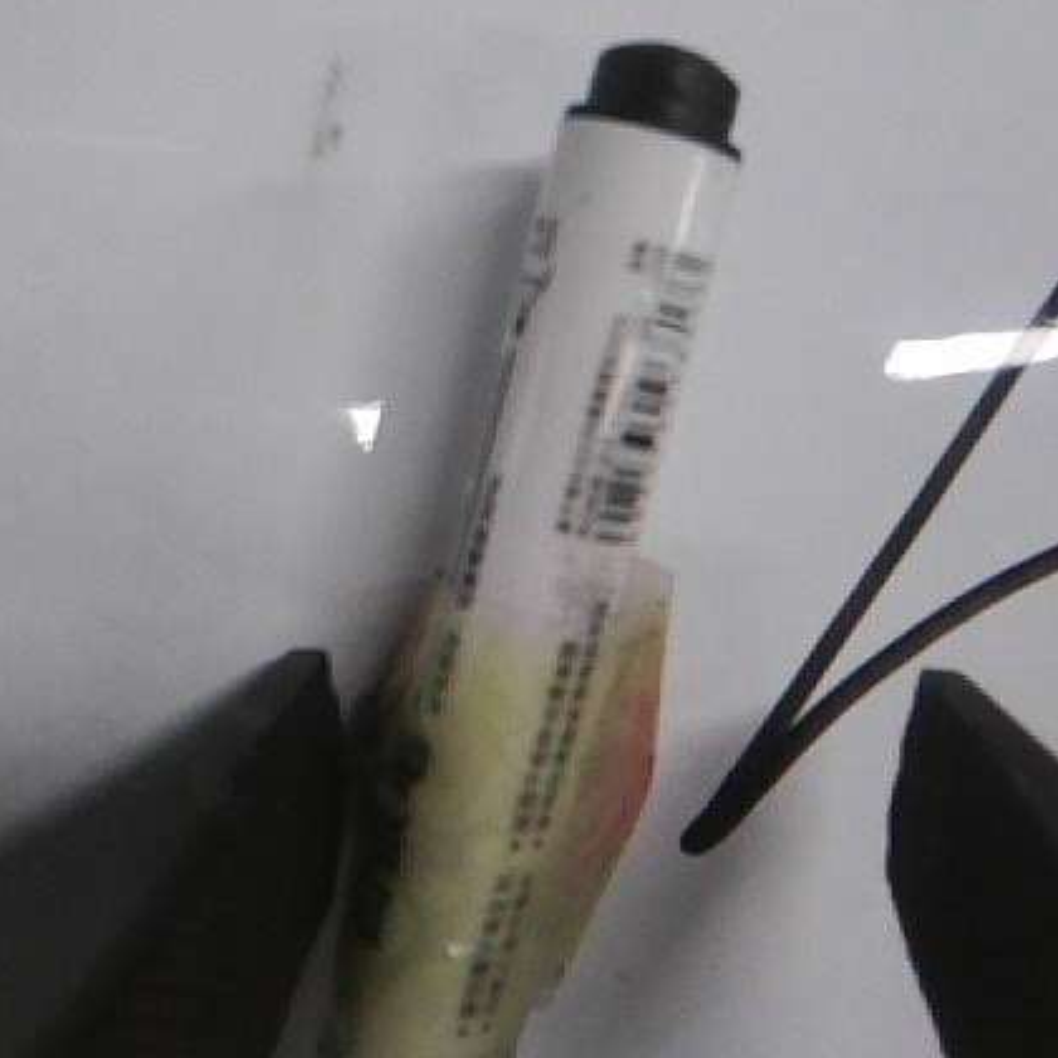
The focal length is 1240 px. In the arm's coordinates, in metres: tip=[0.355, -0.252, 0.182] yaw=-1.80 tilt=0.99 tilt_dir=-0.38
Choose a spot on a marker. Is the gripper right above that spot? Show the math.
Marker: pixel (625, 389)
Where the gripper would land: (616, 757)
Gap right in the image ≈ -0.009 m
Gap up in the image ≈ 0.017 m
Image right, in the arm's axes = (cos(yaw), sin(yaw)) = (cos(-1.80), sin(-1.80)) = (-0.227, -0.974)
Image up, in the arm's axes = (-sin(yaw), cos(yaw)) = (0.974, -0.227)
Move = gap right · image right + gap up · image up = -0.009 · (-0.227, -0.974) + 0.017 · (0.974, -0.227) = (0.019, 0.005) m
New position = tip + move = (0.355, -0.252) + (0.019, 0.005) = (0.374, -0.247) m
Distance to move = √(0.019² + 0.005²) = 0.01965 m
Lined up (within 0.02 m)? 0.01965 < 0.02, so yes
